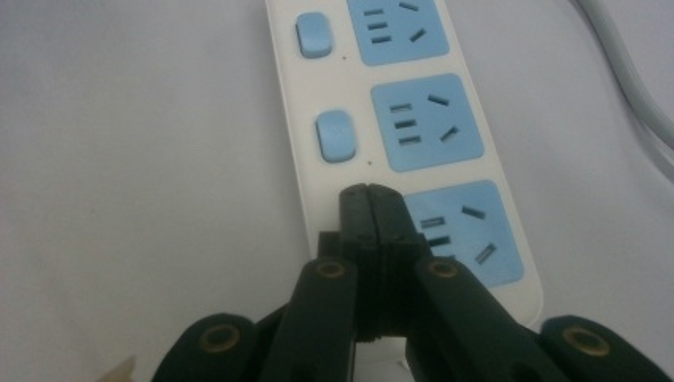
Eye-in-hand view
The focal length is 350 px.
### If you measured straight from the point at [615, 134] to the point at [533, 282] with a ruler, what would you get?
3.8 inches

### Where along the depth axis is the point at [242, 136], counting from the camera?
5.8 inches

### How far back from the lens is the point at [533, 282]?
4.3 inches

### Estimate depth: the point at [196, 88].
6.0 inches

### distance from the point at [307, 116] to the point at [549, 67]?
4.9 inches

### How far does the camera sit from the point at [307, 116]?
4.8 inches

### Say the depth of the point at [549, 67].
6.4 inches

